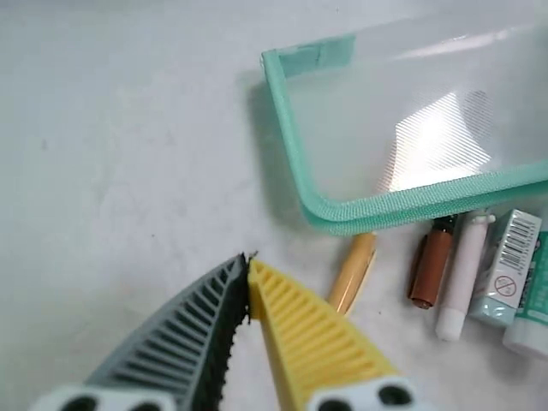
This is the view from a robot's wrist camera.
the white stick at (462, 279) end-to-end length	71 millimeters
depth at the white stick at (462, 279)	198 millimeters
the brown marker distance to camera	201 millimeters
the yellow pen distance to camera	206 millimeters
